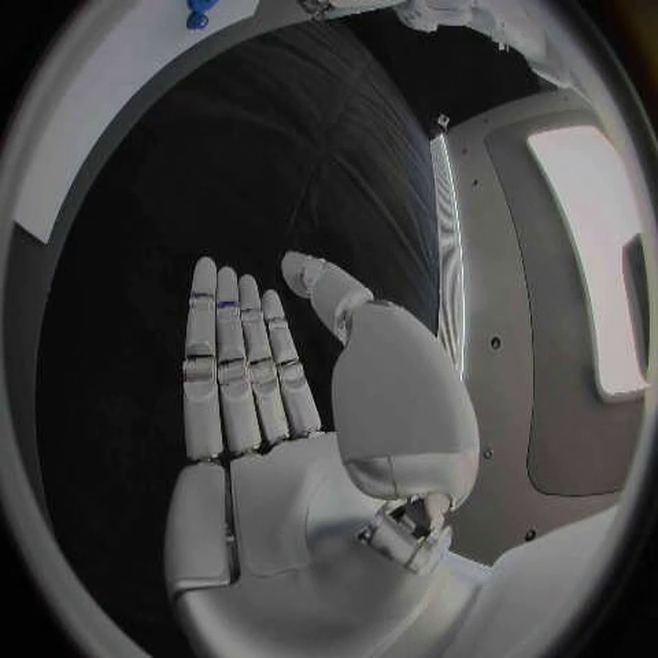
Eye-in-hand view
In terms of distance to the camera, between pixel (x=425, y=198) and pixel (x=416, y=248) the larger belongs to pixel (x=425, y=198).
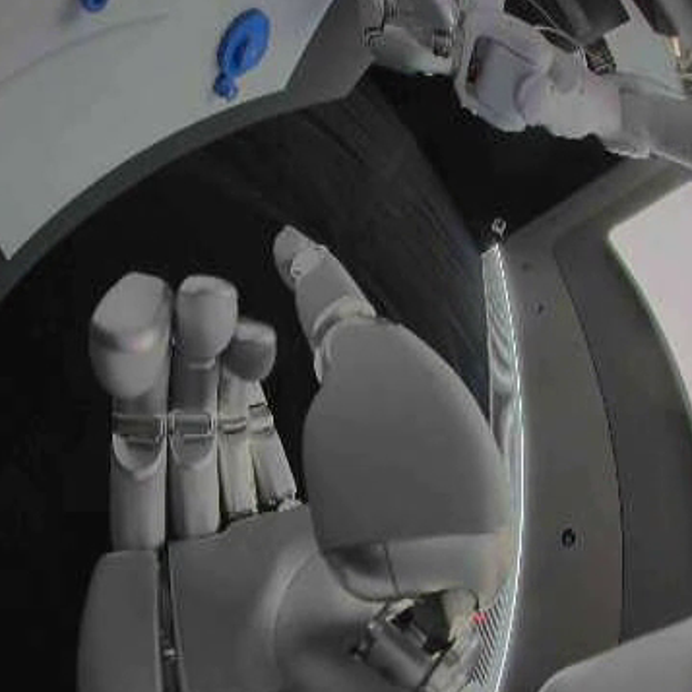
In terms of distance to the camera, between pixel (x=466, y=287) and pixel (x=501, y=260) the larger belongs to pixel (x=501, y=260).
